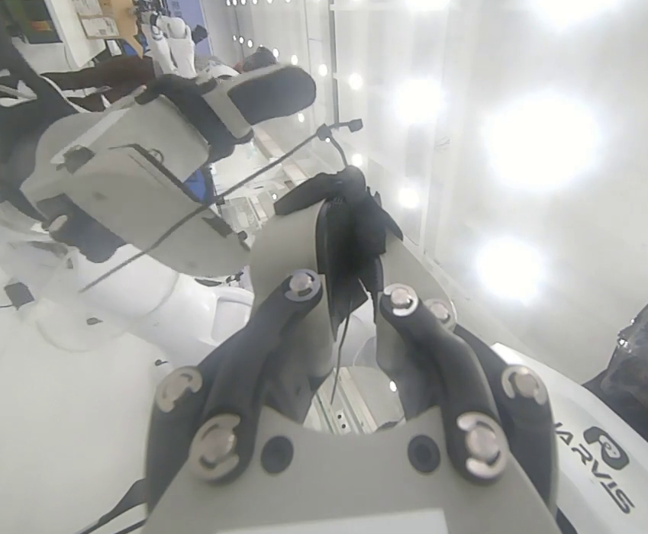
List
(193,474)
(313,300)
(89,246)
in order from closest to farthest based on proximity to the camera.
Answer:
1. (193,474)
2. (313,300)
3. (89,246)

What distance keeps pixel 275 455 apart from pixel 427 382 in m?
0.035

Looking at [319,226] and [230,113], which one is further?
[230,113]

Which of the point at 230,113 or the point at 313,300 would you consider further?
the point at 230,113

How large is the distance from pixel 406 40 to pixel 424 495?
197.04 inches

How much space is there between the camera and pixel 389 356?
0.312 feet

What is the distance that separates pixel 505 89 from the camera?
3.096 m

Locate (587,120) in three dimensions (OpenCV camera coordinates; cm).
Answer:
(234.4, -129.7, 260.4)

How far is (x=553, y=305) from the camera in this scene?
3.622 metres

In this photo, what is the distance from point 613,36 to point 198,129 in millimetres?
3578

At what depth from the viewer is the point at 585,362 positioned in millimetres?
3541

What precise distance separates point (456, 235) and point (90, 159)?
4740 millimetres

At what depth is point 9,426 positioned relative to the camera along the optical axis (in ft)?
5.502

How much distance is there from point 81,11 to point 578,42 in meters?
3.494

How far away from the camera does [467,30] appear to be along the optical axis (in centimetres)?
319.4

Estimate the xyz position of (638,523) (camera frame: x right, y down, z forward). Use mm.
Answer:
(224, 178, 250)

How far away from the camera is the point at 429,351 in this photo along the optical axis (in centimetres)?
8.2

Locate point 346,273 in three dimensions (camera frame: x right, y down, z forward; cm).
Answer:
(0.9, 0.1, 12.5)

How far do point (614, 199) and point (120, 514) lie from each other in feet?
12.226

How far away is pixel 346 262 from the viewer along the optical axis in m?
0.124

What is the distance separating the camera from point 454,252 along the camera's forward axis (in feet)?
15.069

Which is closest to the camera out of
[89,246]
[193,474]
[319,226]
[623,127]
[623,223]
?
[193,474]

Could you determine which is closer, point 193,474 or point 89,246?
point 193,474
